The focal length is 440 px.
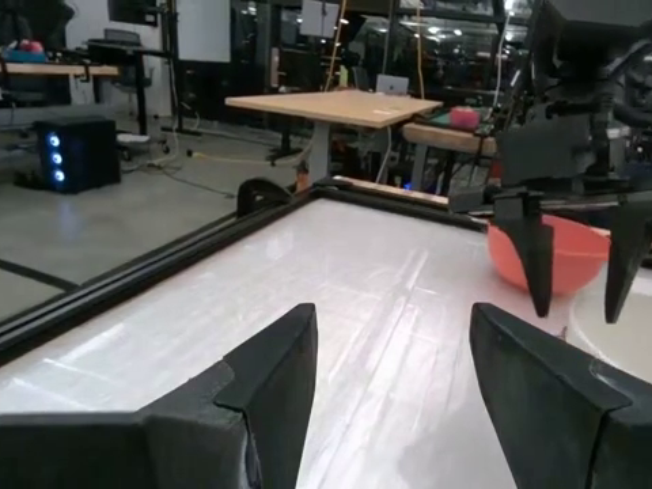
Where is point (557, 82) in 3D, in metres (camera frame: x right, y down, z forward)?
(0.137, -0.096, 0.252)

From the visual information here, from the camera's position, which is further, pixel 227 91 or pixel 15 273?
pixel 227 91

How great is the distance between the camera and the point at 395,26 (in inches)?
138.77

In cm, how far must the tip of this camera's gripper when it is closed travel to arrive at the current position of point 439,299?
38.1

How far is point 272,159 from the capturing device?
11.313 feet

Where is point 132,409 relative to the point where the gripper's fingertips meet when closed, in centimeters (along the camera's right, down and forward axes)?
(-14.9, 9.3, 19.7)

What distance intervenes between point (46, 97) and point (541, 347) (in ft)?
10.31

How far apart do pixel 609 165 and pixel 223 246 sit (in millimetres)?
428

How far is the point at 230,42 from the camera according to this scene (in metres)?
3.70

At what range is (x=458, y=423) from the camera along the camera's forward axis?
30.7 centimetres

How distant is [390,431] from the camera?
0.30 metres

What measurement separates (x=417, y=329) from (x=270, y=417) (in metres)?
0.36

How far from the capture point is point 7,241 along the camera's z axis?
1.92m

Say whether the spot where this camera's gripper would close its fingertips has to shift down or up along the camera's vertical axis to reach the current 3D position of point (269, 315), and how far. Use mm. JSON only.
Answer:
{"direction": "down", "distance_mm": 48}

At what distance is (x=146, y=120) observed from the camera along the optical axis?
3.34 meters

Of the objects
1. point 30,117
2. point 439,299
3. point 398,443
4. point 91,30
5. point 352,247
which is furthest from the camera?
point 91,30

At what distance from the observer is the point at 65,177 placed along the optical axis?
242.4 centimetres

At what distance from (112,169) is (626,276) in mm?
2813

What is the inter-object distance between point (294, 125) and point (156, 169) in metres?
1.11

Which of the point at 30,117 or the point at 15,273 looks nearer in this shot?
the point at 15,273

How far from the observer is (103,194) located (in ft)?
8.34

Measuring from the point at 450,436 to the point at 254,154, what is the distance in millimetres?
3495

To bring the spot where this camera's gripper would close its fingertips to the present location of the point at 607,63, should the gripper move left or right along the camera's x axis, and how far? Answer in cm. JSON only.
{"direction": "right", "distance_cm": 13.9}

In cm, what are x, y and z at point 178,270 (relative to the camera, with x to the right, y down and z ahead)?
(-16.1, 2.9, 49.3)

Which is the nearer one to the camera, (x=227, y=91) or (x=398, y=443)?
(x=398, y=443)

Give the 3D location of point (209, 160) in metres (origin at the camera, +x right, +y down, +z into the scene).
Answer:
(-0.861, -0.621, 3.340)

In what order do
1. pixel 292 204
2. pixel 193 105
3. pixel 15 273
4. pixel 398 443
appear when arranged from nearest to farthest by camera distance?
pixel 398 443 → pixel 292 204 → pixel 15 273 → pixel 193 105
